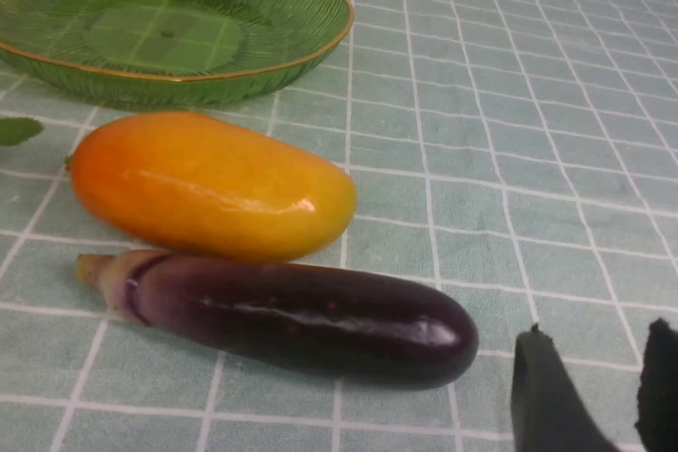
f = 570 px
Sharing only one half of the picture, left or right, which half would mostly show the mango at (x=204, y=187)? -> Left
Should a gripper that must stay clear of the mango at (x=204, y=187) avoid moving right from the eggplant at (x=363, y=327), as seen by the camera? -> No
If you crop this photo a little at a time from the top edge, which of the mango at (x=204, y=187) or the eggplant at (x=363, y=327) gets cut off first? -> The mango
